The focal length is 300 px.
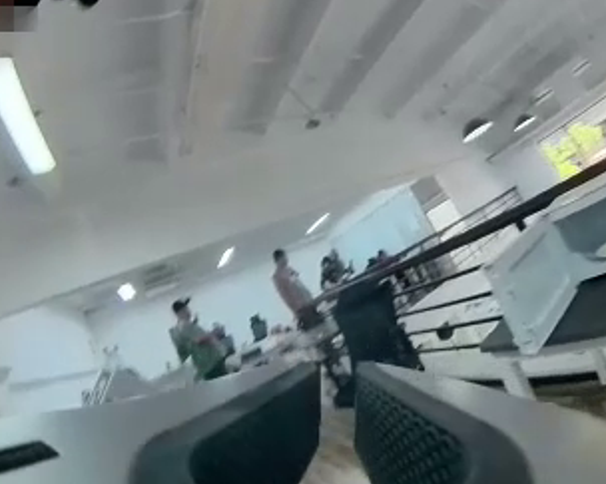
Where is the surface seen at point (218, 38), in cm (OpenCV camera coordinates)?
(-87.9, -198.9, 259.0)

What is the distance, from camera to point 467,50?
13.807ft

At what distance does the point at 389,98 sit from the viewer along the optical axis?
5.236 metres

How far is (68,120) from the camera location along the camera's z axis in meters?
2.550

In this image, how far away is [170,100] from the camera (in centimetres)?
294.2

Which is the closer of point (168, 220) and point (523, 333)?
point (523, 333)

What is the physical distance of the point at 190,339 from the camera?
342.8 centimetres

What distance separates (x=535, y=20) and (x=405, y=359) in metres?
6.036

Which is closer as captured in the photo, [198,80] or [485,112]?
[198,80]

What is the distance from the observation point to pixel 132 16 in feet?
6.329

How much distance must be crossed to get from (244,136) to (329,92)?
1.541m

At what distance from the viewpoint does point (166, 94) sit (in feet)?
9.456

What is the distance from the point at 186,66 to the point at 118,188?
1.871m

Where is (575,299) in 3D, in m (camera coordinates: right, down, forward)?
(0.763, 0.180, 0.659)

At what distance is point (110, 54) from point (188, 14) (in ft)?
2.563

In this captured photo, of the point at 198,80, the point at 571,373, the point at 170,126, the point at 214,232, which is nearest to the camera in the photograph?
the point at 571,373

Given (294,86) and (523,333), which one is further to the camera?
(294,86)

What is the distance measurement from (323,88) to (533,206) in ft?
12.595

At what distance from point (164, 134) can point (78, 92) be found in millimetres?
1155

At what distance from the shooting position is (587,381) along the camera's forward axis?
112.7 cm

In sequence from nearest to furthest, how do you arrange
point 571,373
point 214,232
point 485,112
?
1. point 571,373
2. point 214,232
3. point 485,112

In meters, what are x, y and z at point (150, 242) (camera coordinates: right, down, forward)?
(-1.924, 0.017, 3.653)

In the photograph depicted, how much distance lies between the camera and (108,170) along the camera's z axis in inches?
139.06
